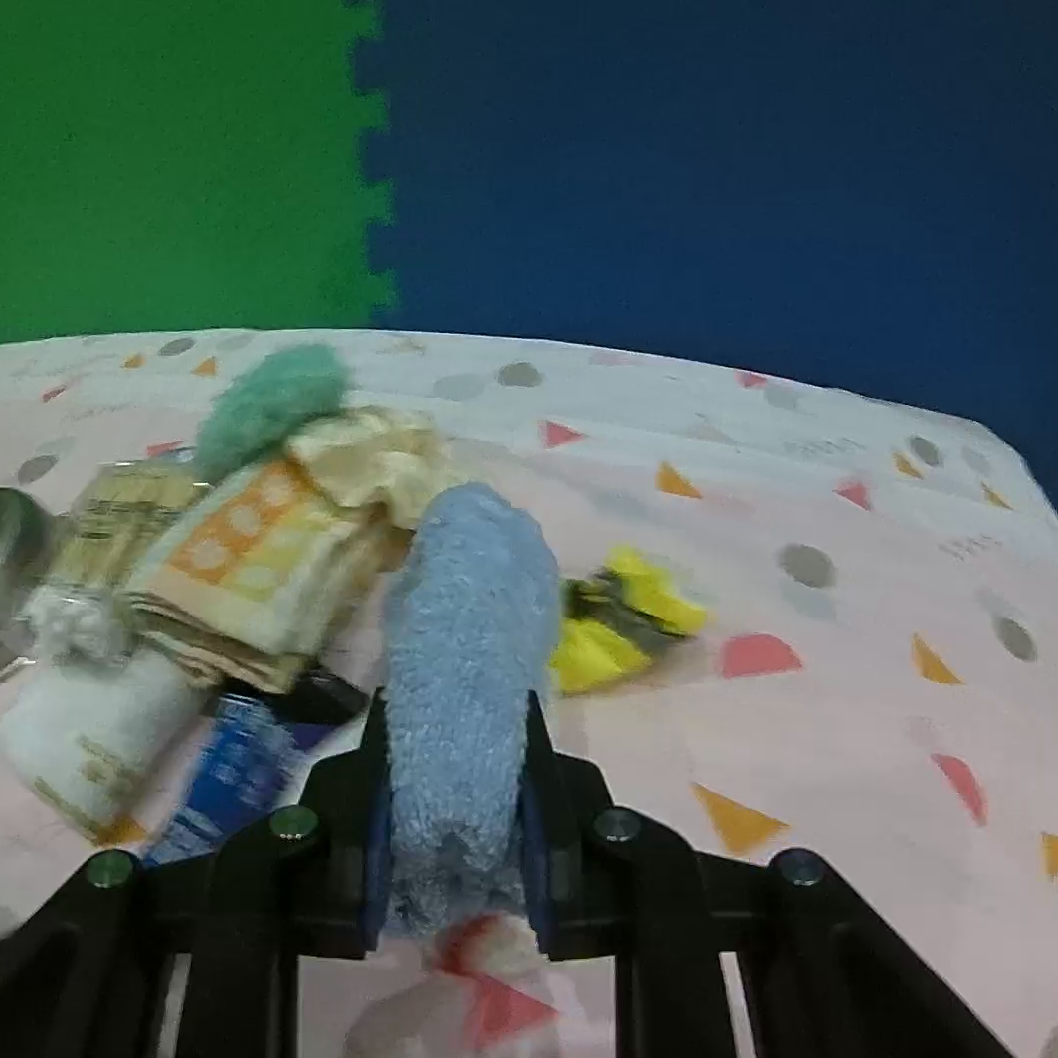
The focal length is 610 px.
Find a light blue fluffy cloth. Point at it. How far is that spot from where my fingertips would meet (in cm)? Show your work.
Where the fingertips would meet: pixel (456, 710), depth: about 12.9 cm
Light blue fluffy cloth: pixel (471, 608), depth: about 11.0 cm
Forward = object depth - fingertip depth = 11.0 - 12.9 = -1.9 cm
Right of the fingertips: about 0.3 cm
Down from the fingertips: about -2.5 cm
Distance = sqrt(forward^2 + right^2 + down^2) = sqrt((-1.9)^2 + 0.3^2 + (-2.5)^2) = 3.2 cm
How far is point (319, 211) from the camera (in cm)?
42.4
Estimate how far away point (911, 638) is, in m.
0.226
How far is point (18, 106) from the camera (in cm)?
37.1
